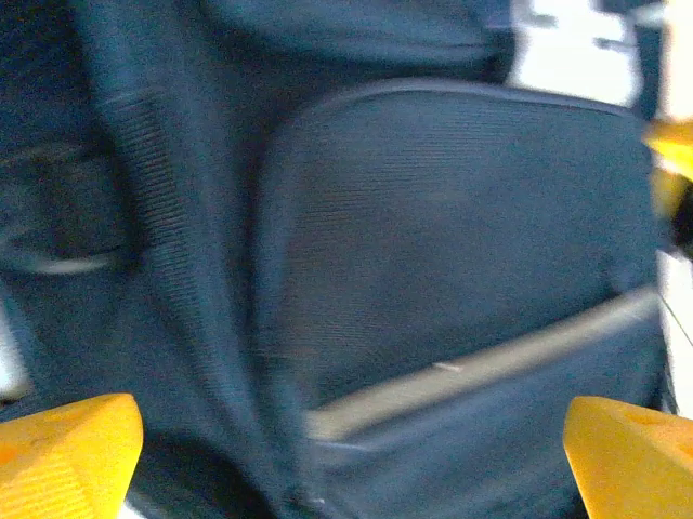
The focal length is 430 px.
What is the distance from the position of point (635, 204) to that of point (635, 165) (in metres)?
0.02

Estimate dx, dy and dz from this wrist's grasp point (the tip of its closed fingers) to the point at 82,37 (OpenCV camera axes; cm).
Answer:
(-7.5, -9.8, 2.6)

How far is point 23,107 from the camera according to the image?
4.61 inches

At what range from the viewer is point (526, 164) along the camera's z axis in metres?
0.20

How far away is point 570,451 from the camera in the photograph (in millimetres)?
94

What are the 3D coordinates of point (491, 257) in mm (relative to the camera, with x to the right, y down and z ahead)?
(65, -2, 189)

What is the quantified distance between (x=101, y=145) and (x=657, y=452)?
0.15 meters

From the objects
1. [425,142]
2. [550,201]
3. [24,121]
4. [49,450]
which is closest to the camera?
[49,450]

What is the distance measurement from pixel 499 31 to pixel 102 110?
155 mm

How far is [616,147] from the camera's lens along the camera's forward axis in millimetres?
231

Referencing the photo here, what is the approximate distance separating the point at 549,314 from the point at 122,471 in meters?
0.19

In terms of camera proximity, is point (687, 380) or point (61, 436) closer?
point (61, 436)

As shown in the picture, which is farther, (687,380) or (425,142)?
(687,380)

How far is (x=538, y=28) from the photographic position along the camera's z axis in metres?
0.19

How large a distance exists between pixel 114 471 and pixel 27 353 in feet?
0.20

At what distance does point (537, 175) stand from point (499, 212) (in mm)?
30

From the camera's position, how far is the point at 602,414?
0.272 ft

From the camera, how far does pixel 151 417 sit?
14.0 cm

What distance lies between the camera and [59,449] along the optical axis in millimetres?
68

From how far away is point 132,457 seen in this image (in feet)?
0.30

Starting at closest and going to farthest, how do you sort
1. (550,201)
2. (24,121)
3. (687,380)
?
(24,121)
(550,201)
(687,380)

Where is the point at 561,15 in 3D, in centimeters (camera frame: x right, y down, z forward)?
(10.4, -11.8, 20.3)

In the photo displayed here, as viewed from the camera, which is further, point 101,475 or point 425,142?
point 425,142

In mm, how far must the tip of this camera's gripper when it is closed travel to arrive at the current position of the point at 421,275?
86

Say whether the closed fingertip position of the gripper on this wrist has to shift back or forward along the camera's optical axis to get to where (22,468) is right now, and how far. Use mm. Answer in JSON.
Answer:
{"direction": "back", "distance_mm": 32}

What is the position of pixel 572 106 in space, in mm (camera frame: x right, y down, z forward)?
(111, -76, 208)

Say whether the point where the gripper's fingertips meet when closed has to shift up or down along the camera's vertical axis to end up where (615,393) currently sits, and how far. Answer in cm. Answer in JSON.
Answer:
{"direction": "down", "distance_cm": 3.7}
